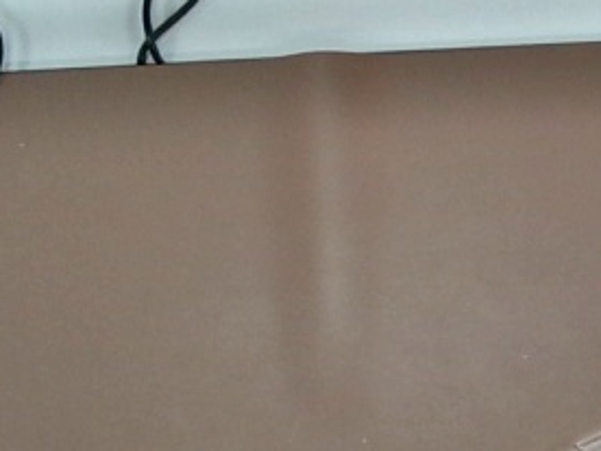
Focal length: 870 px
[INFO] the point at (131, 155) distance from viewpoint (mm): 652
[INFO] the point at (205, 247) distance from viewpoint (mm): 623
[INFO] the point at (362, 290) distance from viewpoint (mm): 604
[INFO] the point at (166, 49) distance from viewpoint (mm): 679
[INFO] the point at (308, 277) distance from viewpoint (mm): 610
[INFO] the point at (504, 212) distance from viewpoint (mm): 612
